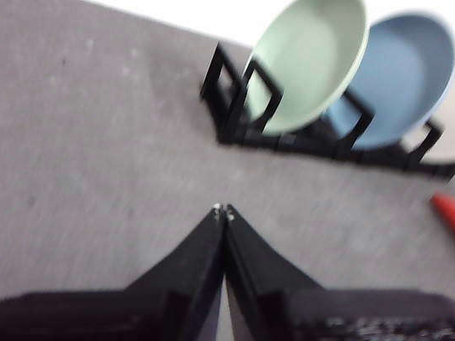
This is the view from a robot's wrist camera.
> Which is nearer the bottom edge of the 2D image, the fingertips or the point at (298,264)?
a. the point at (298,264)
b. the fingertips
a.
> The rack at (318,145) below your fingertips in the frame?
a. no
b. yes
a.
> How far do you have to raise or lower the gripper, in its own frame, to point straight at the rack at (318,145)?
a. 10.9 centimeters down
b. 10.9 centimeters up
a.
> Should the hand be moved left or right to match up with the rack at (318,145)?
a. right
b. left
a.
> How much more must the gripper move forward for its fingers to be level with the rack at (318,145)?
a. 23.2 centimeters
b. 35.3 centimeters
b.
